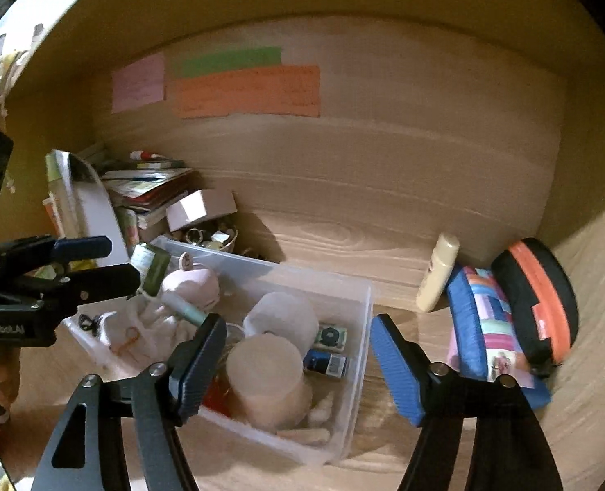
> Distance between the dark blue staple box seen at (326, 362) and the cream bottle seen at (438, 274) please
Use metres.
About 0.159 m.
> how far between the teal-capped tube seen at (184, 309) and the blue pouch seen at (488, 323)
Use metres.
The distance is about 0.284 m.
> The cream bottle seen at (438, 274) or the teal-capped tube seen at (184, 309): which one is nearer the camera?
The teal-capped tube is the nearer one.
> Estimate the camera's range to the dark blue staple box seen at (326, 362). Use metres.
About 0.227 m.
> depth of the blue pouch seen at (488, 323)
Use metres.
About 0.189 m.
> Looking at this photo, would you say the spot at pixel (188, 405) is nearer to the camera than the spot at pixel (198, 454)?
Yes.
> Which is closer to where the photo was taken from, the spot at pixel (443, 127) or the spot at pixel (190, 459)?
The spot at pixel (190, 459) sits closer.
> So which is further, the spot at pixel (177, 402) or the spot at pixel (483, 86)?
The spot at pixel (483, 86).
